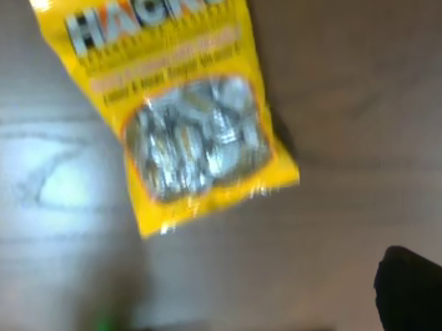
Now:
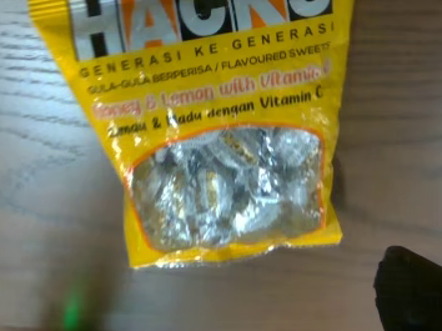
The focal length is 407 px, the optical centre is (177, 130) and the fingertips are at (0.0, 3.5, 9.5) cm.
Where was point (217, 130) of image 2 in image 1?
[177, 87]
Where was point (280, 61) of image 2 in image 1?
[206, 31]
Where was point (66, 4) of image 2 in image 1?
[64, 20]
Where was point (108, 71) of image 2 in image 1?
[97, 58]
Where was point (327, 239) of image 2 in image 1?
[286, 175]
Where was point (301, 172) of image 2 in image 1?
[245, 113]
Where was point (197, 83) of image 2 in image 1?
[157, 55]
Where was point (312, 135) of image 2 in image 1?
[243, 82]
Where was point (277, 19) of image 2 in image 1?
[197, 5]
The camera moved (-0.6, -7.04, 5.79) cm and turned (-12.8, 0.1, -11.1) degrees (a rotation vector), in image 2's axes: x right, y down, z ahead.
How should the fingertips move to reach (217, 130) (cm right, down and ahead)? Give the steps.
Match in image 1: (177, 87)
Lens distortion: small
Corrected for the turn = (177, 87) rotated by (12.8, -0.1, 11.1) degrees = (194, -7)
Disparity in y = -7 − 130 = -137 px
Pixels from centre = -7 − 130 = -137 px
Depth = (focal length × move down − pixels from centre × move ahead) ÷ disparity = (407 × (-7.04) − (-137) × 5.79) ÷ (-137) = (-2865.28 − (-793.23)) ÷ (-137) = -2072.05 ÷ (-137) = 15.1 cm
Right of the camera = (x − centre x) × depth ÷ focal length = (217 − 177) × 15.1 ÷ 407 = 1.5 cm
Down from the camera = (y − centre y) × depth ÷ focal length = (130 − 130) × 15.1 ÷ 407 = 0.0 cm
From the fingertips = (right, down, depth) − fingertips = (1.5, 0.0, 15.1) − (0.0, 3.5, 9.5) = (1.5, -3.5, 5.6) cm
Between the fingers? no
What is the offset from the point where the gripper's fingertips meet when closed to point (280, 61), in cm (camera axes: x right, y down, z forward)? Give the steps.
Match in image 1: (206, 31)
Lens distortion: small
Corrected for the turn = (206, 31) rotated by (12.8, -0.1, 11.1) degrees = (237, -64)
Disparity in y = -64 − 61 = -125 px
Pixels from centre = -64 − 130 = -194 px
Depth = (focal length × move down − pixels from centre × move ahead) ÷ disparity = (407 × (-7.04) − (-194) × 5.79) ÷ (-125) = (-2865.28 − (-1123.26)) ÷ (-125) = -1742.02 ÷ (-125) = 13.9 cm
Right of the camera = (x − centre x) × depth ÷ focal length = (280 − 177) × 13.9 ÷ 407 = 3.5 cm
Down from the camera = (y − centre y) × depth ÷ focal length = (61 − 130) × 13.9 ÷ 407 = -2.4 cm
From the fingertips = (right, down, depth) − fingertips = (3.5, -2.4, 13.9) − (0.0, 3.5, 9.5) = (3.5, -5.9, 4.4) cm
Between the fingers? no
